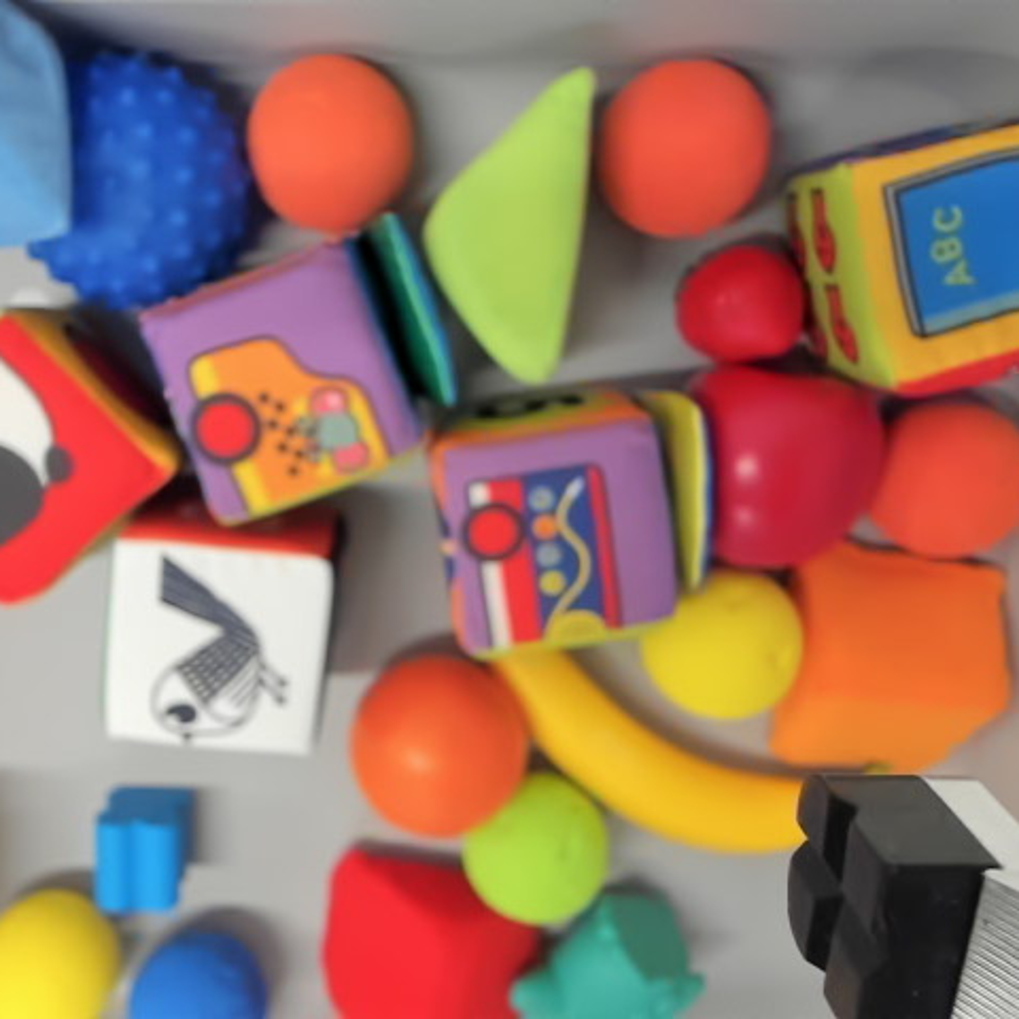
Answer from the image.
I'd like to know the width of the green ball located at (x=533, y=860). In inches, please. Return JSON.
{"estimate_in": 2}
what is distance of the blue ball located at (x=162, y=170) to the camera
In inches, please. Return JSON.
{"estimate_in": 14}
